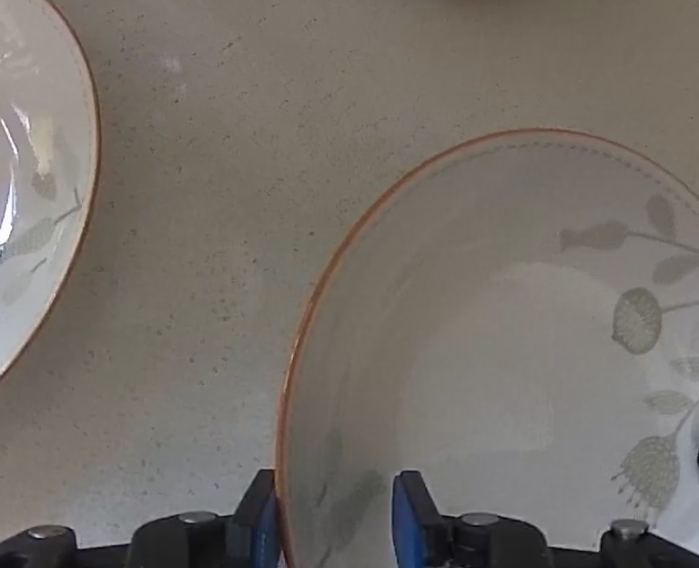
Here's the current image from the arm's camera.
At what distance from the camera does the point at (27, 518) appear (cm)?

Looks like 19.1 cm.

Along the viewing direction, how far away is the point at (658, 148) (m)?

Maybe 0.277 m.

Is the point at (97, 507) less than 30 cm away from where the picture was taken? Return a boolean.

true

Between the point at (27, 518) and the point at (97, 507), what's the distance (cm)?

They're about 2.4 cm apart.

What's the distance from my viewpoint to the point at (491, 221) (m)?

It's roughly 0.197 m from the lens.

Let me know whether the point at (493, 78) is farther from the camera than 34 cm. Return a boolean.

false

